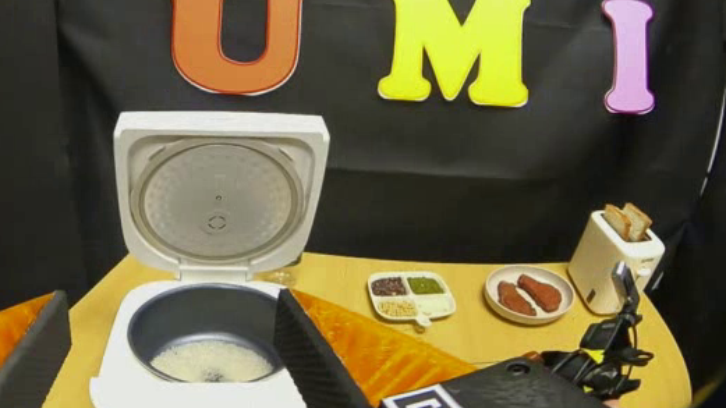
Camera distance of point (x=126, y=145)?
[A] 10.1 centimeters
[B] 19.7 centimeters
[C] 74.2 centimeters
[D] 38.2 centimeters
[D]

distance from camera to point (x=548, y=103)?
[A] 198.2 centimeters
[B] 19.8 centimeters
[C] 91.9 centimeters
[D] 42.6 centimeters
[C]

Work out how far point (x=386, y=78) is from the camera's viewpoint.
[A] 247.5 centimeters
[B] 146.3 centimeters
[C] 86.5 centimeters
[C]

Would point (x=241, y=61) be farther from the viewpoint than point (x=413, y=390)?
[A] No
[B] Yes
[B]

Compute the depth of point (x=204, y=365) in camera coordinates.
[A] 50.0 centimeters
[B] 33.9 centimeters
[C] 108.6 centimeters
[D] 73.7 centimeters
[A]

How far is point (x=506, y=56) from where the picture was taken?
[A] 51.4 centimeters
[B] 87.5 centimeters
[B]

